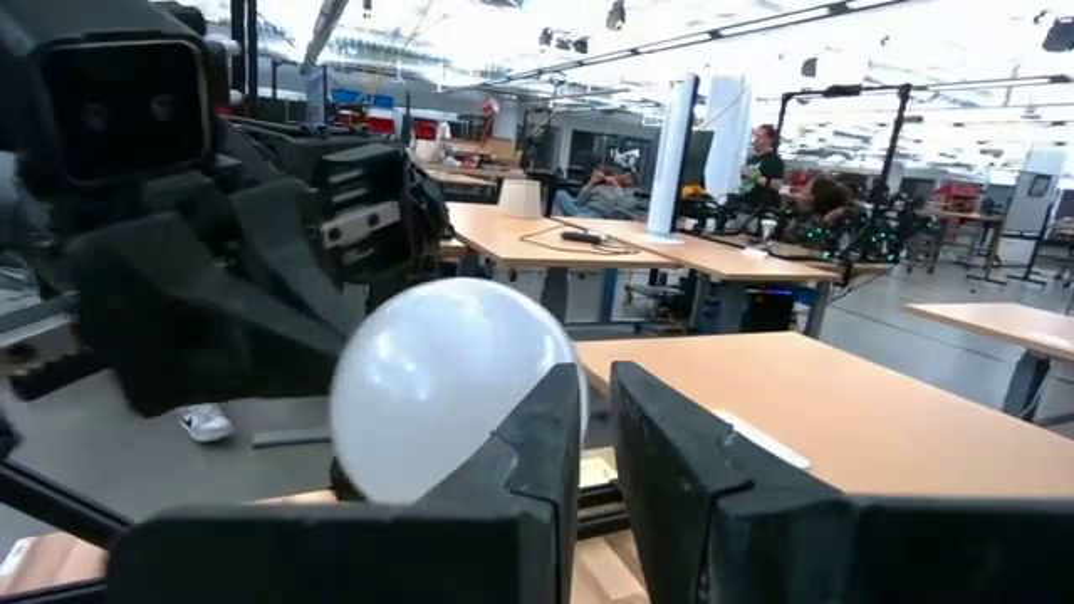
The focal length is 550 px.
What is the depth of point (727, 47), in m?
4.607
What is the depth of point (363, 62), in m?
4.704
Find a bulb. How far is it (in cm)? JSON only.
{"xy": [453, 390], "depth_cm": 10.1}
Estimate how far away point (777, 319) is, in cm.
292.5
